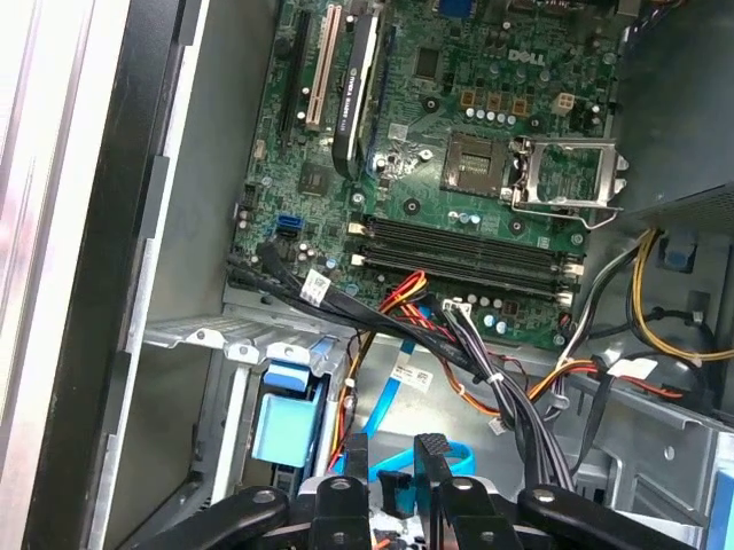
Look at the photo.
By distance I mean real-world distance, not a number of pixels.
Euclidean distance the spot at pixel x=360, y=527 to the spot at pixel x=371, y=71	23.7 centimeters.
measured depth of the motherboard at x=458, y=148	32.4 centimeters.
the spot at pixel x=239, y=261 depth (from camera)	29.6 centimeters.
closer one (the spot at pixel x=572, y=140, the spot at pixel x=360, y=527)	The spot at pixel x=360, y=527.
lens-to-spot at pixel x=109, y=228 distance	16.9 centimeters.
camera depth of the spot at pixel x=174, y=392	27.9 centimeters.
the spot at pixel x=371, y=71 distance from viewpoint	25.8 centimeters.
